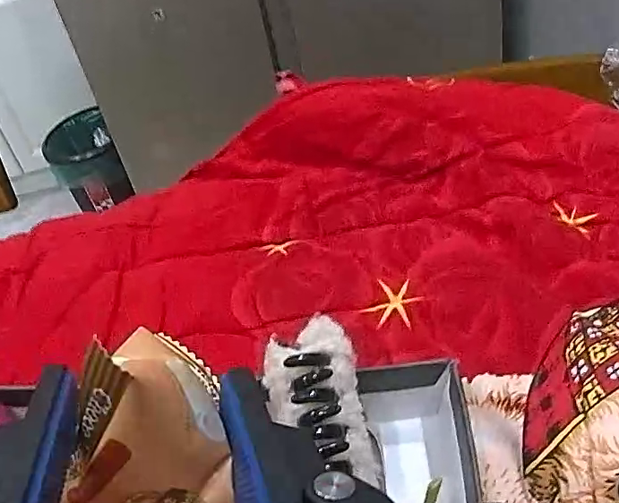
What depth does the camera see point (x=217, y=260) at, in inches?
11.7 inches.

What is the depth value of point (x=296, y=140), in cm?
33.3 centimetres.

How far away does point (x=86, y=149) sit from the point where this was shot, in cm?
138.0 centimetres.

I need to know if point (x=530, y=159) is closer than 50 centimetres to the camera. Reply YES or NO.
YES.

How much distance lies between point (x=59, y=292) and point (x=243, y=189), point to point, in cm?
12.6 centimetres.

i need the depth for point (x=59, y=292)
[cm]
29.2 centimetres.

